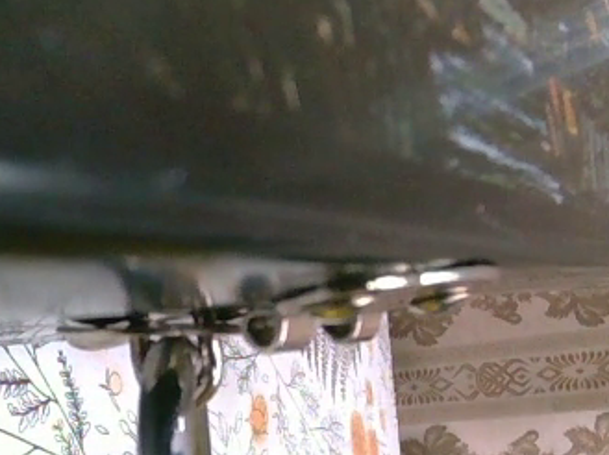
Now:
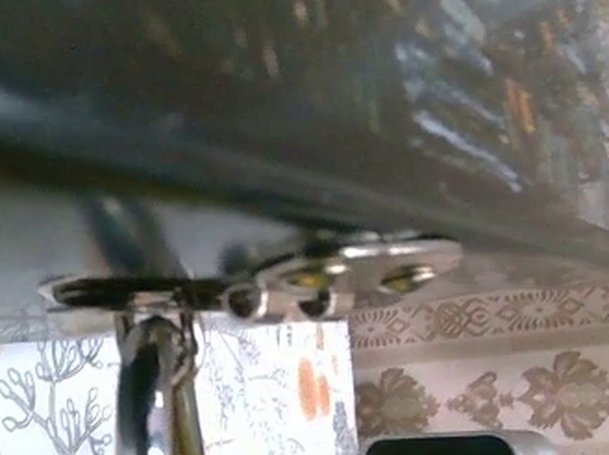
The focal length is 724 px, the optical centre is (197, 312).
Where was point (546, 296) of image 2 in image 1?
[587, 358]
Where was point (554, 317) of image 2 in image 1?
[594, 378]
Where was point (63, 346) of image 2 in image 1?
hidden
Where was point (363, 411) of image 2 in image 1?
out of view
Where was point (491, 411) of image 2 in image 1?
out of view
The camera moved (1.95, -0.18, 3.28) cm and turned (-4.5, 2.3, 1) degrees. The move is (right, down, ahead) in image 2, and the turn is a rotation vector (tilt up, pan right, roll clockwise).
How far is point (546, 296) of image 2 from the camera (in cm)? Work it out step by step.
Match in image 1: (587, 358)
Lens distortion: small
Without the rotation = (587, 358) rotated by (4.5, -2.3, -1) degrees = (550, 294)
Disparity in x = 550 - 546 = 4 px, too small to triangulate
Depth by eye ≈ 57.6 cm
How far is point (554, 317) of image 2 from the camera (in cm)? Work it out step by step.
Match in image 1: (594, 378)
Lens distortion: small
Without the rotation = (594, 378) rotated by (4.5, -2.3, -1) degrees = (556, 314)
Disparity in y = 314 - 317 = -3 px, too small to triangulate
Depth by eye ≈ 57.1 cm
